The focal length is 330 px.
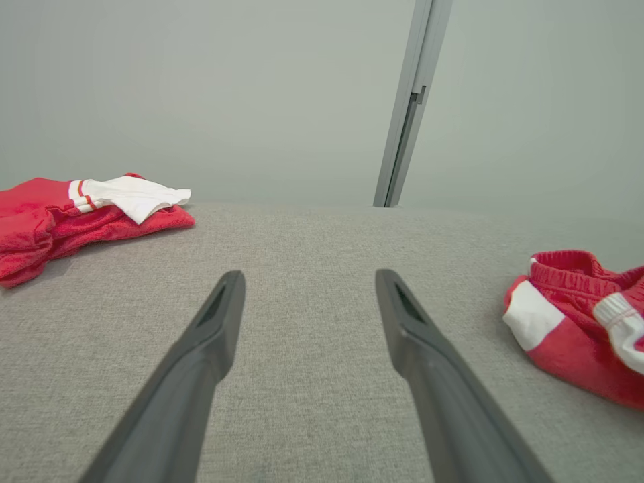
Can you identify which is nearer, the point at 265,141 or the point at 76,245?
the point at 76,245

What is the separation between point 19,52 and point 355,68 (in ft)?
1.914

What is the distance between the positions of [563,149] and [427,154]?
0.331 m

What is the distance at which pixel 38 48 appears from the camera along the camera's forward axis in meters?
0.541

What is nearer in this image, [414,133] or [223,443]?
[223,443]

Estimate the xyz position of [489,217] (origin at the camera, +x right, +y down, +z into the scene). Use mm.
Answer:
(242, -34, 478)

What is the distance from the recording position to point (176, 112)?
0.626 meters

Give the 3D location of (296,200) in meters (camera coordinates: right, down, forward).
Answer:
(-0.056, -0.092, 0.749)

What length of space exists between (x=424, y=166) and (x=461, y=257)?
46.6cm

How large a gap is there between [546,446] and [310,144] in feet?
2.038

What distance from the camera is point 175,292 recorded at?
10.06 inches

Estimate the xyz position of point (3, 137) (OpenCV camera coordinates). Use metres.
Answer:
(-0.602, -0.199, 0.600)

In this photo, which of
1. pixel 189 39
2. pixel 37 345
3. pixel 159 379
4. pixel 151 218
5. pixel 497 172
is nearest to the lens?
pixel 159 379

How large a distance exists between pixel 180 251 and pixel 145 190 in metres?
0.127

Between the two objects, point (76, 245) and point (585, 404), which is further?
point (76, 245)

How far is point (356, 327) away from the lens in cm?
24.0

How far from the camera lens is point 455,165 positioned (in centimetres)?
76.8

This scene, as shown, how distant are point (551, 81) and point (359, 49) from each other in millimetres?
417

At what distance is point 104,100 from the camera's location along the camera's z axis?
59.8cm

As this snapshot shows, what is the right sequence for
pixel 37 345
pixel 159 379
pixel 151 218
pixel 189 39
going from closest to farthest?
pixel 159 379 → pixel 37 345 → pixel 151 218 → pixel 189 39

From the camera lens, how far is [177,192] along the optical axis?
1.367ft

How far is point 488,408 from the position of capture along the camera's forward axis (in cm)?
5.9

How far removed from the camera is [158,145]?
2.141ft
